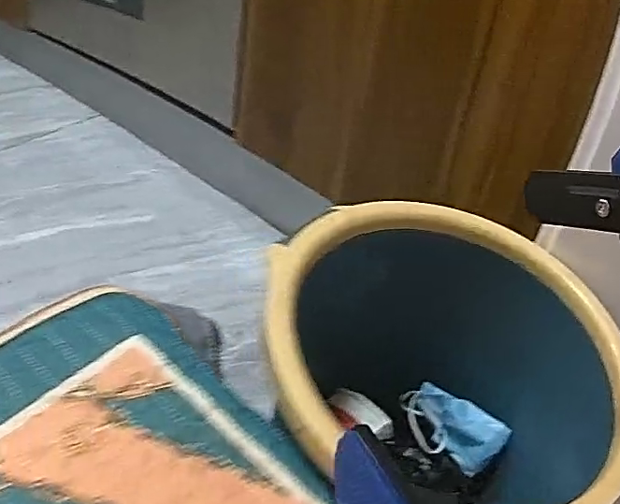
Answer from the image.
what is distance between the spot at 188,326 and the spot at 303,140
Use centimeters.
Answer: 34.6
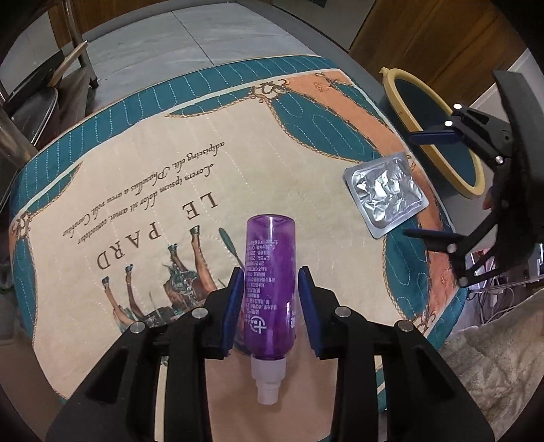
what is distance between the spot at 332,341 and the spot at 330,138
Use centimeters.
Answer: 18.4
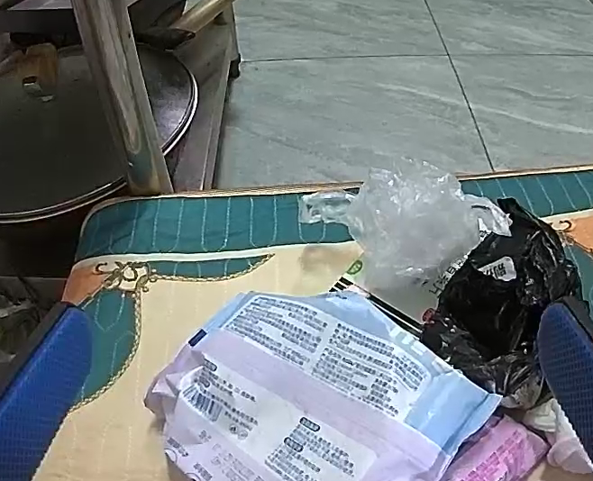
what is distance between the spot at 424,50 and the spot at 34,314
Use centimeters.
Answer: 84.4
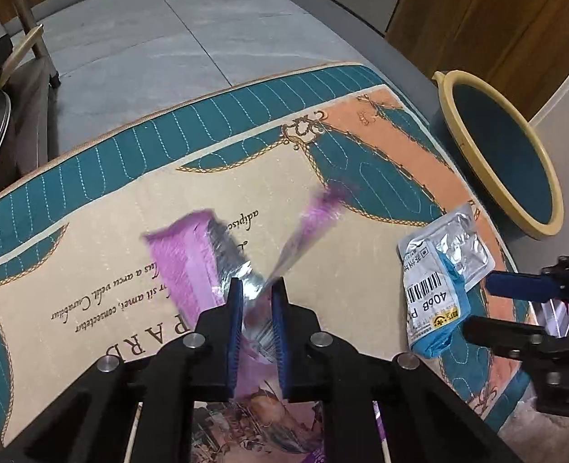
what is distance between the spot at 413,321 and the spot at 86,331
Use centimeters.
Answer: 21.9
